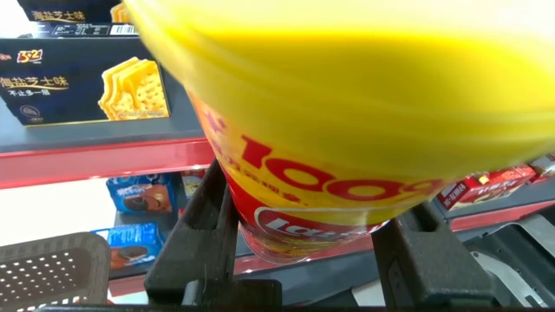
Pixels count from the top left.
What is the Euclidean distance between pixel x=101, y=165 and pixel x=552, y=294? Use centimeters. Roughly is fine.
60

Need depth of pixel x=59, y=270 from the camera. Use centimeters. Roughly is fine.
29

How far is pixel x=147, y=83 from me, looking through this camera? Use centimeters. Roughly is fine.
31

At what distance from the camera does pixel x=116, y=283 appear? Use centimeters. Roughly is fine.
58

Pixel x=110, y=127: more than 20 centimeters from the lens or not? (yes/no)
Yes.

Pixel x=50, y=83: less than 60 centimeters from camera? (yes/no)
Yes.

